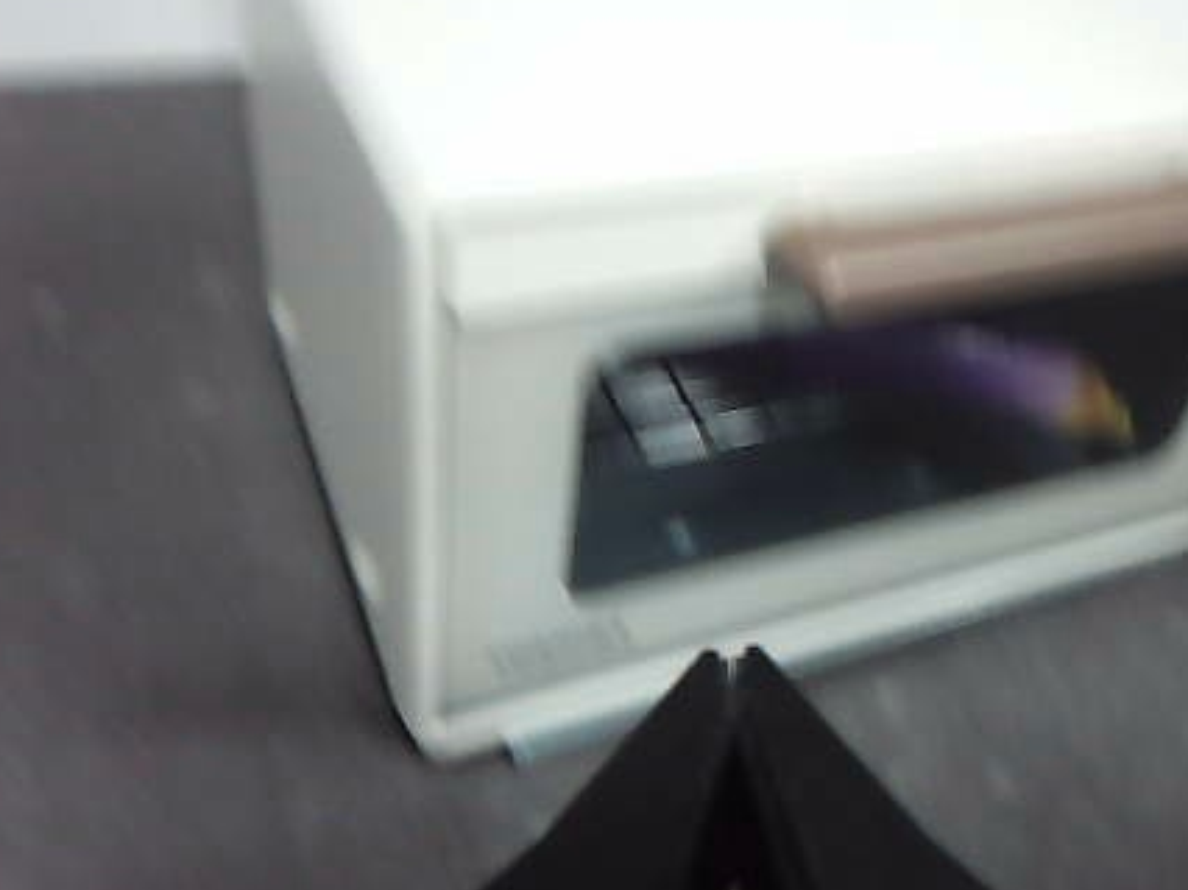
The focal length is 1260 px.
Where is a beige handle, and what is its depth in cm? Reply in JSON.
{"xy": [865, 272], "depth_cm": 28.0}
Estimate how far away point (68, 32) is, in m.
0.658
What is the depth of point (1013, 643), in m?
0.465
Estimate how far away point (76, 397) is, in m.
0.488
